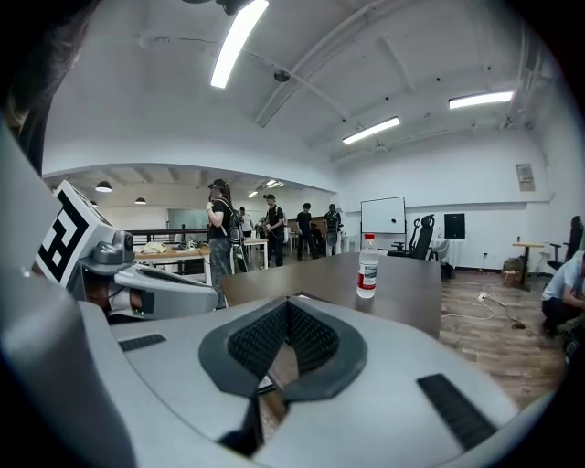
Query: So how far away from us is pixel (318, 207) in this picture?
Result: 4.97 m
Query: Find the distance between pixel (187, 157) and the camera.
Result: 2.04 m
Query: How far from pixel (318, 207) is pixel (184, 162)?
Result: 4.22 m
Query: What distance is pixel (186, 249) from the camera at?
Result: 1.42 m
Query: Compute the depth of pixel (396, 153) in camera coordinates.
Result: 2.88 m
Query: Which has the larger depth value, pixel (184, 162) or pixel (365, 210)?
Result: Pixel (365, 210)
